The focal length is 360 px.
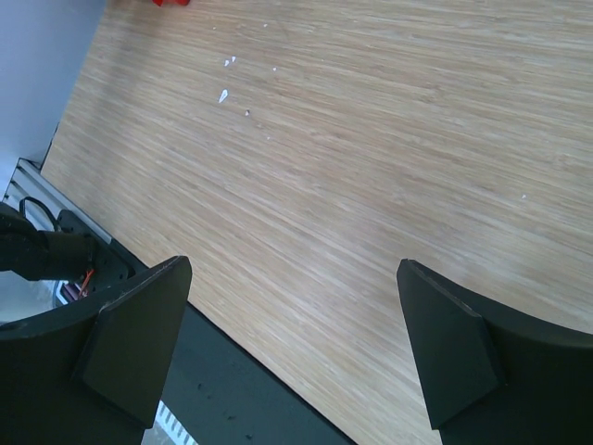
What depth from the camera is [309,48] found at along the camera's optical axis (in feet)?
1.197

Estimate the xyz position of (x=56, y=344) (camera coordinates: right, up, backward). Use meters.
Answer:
(-0.046, -0.023, -0.068)

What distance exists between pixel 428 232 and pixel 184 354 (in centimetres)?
27.9

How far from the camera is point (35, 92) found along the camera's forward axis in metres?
0.630

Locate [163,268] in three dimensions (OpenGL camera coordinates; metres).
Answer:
(-0.046, -0.016, -0.125)

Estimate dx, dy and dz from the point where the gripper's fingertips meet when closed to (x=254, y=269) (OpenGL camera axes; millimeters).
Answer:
(-40, -29, -210)

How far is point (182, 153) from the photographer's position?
439 millimetres

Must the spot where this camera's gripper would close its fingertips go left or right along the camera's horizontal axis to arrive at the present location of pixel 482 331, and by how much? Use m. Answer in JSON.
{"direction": "right", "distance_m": 0.044}

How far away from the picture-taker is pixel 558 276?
0.770 feet

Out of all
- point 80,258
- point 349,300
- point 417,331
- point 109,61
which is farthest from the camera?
point 109,61

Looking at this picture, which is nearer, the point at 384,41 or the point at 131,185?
the point at 384,41

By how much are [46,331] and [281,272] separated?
276 millimetres

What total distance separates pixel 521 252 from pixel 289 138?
0.732 ft

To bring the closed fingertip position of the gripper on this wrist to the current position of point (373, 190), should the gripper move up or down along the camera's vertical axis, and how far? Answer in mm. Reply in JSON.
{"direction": "up", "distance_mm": 45}

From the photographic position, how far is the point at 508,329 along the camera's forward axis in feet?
0.251

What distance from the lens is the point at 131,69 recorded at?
0.522 m

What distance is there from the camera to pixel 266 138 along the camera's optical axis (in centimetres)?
37.6

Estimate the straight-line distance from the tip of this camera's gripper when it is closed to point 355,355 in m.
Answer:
0.179

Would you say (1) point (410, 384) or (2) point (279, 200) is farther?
(2) point (279, 200)

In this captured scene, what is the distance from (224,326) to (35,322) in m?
0.302

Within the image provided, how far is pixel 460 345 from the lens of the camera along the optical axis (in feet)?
0.304

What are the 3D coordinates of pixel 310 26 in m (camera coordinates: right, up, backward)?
(0.013, 0.200, -0.368)

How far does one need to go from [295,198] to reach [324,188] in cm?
3.2

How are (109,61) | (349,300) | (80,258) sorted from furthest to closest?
(109,61) → (80,258) → (349,300)

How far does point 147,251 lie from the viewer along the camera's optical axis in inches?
17.50

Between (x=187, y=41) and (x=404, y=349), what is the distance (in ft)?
1.452

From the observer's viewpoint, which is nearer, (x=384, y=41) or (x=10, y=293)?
(x=384, y=41)
